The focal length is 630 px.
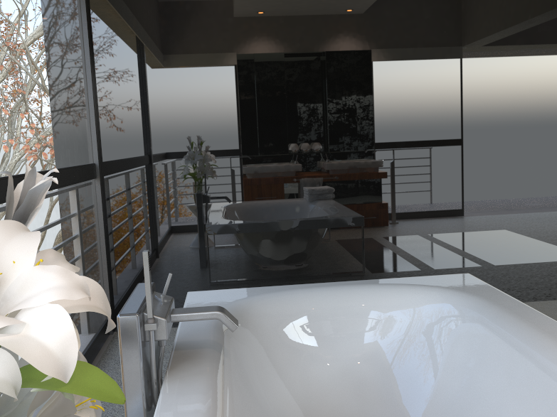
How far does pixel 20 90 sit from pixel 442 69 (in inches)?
258

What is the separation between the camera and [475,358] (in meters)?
2.33

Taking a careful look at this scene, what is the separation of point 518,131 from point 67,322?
3.97 meters

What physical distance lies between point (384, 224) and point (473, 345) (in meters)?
1.80

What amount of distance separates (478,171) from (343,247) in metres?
1.02

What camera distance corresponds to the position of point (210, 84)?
155 inches

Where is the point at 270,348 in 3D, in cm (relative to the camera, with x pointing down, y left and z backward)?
(58, 3, -260)

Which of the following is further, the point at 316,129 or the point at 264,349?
the point at 316,129

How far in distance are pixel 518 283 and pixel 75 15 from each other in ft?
16.4

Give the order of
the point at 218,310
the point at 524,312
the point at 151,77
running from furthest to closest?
the point at 151,77, the point at 524,312, the point at 218,310

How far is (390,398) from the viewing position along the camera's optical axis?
8.47 ft

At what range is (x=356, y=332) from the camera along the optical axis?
2.74 metres

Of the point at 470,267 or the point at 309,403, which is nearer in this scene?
the point at 309,403

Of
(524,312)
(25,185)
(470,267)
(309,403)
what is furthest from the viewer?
(470,267)

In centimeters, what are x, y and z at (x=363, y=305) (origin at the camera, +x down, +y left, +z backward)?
(43, -37, -275)

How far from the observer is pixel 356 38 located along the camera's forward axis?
3.98m

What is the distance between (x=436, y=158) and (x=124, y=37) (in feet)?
6.90

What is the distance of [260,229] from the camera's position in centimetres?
406

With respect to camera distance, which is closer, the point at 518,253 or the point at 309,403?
the point at 309,403

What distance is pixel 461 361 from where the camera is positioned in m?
2.42

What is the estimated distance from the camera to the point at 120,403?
26.9 inches

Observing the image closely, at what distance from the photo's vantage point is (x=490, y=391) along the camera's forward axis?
215 cm

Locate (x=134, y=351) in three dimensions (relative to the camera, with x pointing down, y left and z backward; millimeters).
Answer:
(396, 397, -1740)
